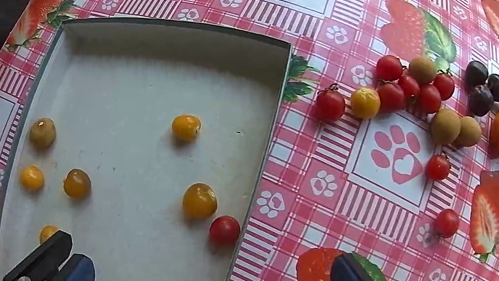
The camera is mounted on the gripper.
[request] How far is the orange tomato near (x=199, y=200) from me, looking through this camera? I need it in centimetres. A rough figure will do.
[reply] 19 centimetres.
[request] Would the orange tomato near (x=199, y=200) make it through a 5.5 centimetres-wide passage? Answer yes or no.
[reply] Yes.
